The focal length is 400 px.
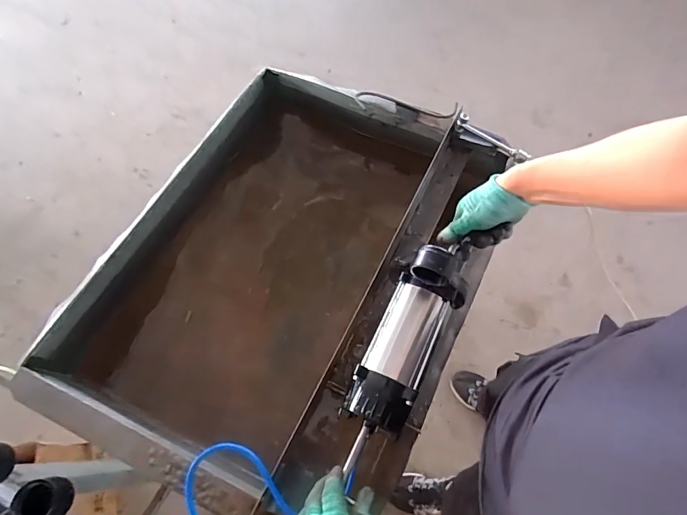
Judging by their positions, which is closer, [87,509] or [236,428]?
[236,428]

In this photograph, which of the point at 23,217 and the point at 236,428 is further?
the point at 23,217

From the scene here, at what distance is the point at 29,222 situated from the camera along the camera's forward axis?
5.990ft

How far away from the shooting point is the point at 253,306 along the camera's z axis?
813 mm

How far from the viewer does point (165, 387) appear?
2.393 ft

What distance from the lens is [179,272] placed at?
0.787m

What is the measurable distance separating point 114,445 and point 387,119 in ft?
2.379

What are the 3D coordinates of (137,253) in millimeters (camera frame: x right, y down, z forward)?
(-354, -5, 761)

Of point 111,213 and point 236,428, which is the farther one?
point 111,213

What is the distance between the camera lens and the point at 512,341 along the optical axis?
1.370 meters

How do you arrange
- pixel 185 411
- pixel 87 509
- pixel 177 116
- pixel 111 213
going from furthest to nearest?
pixel 177 116
pixel 111 213
pixel 87 509
pixel 185 411

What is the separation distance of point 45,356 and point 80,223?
1278 mm

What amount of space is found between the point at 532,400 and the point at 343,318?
384mm

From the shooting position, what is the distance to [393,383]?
509mm

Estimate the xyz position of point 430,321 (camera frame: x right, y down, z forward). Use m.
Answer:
(0.123, 0.089, 0.547)

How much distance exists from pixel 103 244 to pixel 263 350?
127.1 cm

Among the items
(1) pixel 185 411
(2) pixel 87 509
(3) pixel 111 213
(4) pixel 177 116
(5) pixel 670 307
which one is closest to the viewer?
(1) pixel 185 411

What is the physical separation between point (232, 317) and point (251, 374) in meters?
0.115

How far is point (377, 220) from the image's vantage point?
2.703 feet

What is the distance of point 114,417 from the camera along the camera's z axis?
64.1 cm

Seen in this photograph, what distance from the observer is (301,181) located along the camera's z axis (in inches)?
34.99

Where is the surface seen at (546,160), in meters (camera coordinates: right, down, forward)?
(0.259, -0.124, 0.489)

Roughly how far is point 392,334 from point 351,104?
53.9 cm
